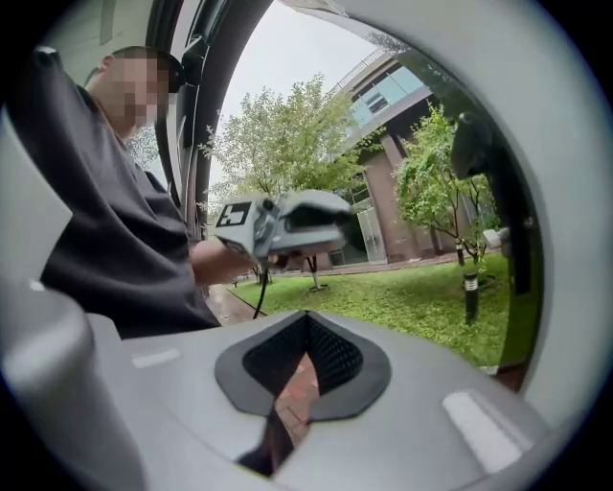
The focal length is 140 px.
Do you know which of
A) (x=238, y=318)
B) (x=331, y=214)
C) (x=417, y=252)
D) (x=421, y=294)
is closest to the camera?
(x=331, y=214)

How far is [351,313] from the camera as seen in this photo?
7.247 ft

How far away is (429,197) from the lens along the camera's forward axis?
1590 mm

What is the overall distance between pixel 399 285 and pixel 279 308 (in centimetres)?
283.1

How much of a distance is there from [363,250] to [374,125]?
5.657m

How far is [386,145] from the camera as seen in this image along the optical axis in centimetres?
499.7

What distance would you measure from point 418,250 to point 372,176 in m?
3.728

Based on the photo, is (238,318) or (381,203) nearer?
(238,318)

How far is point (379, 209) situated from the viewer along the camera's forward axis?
5855 millimetres

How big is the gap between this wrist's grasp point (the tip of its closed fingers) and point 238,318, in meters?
3.808

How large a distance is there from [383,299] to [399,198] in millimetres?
1850

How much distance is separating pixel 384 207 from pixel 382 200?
30.9 centimetres

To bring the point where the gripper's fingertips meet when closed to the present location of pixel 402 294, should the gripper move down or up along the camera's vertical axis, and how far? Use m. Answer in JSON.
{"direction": "down", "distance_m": 0.880}

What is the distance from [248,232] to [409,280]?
3.723 m

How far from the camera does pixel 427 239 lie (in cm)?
436.3

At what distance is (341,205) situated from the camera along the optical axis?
187 millimetres

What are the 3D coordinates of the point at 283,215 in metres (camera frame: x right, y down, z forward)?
(-0.039, -0.044, 0.223)

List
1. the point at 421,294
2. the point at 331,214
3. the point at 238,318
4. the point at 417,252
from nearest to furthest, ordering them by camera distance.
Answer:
the point at 331,214 < the point at 421,294 < the point at 238,318 < the point at 417,252

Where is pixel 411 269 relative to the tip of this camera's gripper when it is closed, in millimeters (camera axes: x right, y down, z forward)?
(3039, 729, 3582)

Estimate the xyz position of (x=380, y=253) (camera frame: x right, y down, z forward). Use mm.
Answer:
(3212, 457, 5989)

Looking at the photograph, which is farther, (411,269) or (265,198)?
(411,269)

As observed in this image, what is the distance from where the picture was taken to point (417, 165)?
6.135 ft

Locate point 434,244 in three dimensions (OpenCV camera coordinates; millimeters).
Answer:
(4474, 27, 4172)

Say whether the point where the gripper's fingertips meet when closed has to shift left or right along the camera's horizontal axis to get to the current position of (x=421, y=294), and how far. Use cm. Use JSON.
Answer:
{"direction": "right", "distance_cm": 190.0}

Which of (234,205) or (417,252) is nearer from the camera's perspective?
(234,205)

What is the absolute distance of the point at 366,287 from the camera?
11.161 feet

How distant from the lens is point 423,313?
146.6 centimetres
